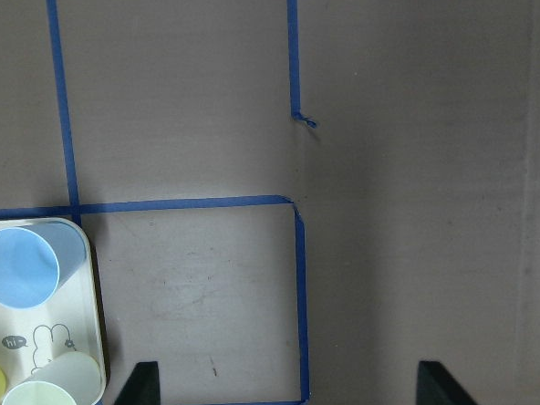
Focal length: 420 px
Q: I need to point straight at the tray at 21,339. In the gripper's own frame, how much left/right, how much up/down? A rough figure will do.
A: It's 29 cm to the left and 12 cm down in the gripper's frame.
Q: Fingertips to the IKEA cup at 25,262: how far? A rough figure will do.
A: 38 cm in a straight line.
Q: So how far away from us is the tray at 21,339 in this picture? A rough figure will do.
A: Approximately 48 cm.
